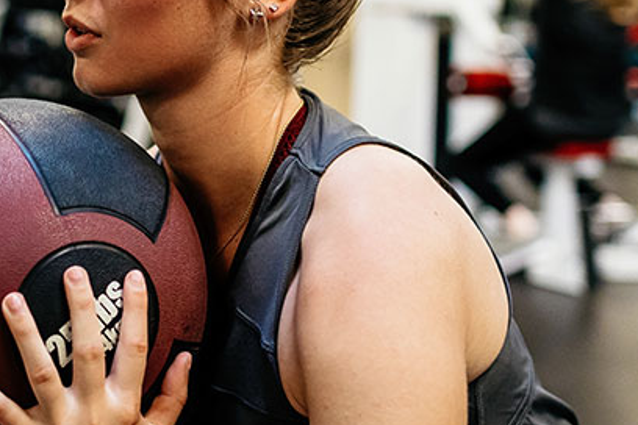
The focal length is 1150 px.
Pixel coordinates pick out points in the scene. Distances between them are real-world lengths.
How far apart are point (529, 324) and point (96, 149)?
242cm

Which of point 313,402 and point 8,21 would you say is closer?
point 313,402

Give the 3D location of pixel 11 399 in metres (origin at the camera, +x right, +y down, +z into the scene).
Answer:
(-0.21, 0.13, 0.79)

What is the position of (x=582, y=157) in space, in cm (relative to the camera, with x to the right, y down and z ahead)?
(78, -17, 352)

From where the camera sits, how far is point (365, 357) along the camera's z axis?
0.71m

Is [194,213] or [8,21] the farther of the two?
[8,21]

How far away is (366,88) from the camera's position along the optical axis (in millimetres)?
4298

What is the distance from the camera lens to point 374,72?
4277mm

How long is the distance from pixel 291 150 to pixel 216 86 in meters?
0.08

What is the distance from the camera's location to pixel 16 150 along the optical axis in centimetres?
83

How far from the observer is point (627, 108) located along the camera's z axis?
3525mm

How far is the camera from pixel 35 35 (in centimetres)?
594

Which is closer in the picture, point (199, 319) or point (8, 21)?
point (199, 319)

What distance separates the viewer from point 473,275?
805mm

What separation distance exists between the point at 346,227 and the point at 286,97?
0.21 m

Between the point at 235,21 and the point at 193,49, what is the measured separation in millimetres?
41

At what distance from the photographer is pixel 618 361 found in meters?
2.87

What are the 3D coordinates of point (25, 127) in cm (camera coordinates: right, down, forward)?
(-22, -6, 86)

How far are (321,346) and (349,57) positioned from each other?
4072 millimetres

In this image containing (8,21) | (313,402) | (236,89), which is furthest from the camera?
(8,21)

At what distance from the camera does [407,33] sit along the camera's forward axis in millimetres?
4156

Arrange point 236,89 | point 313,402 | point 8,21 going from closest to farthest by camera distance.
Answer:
point 313,402
point 236,89
point 8,21

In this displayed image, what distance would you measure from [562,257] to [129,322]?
2.95m
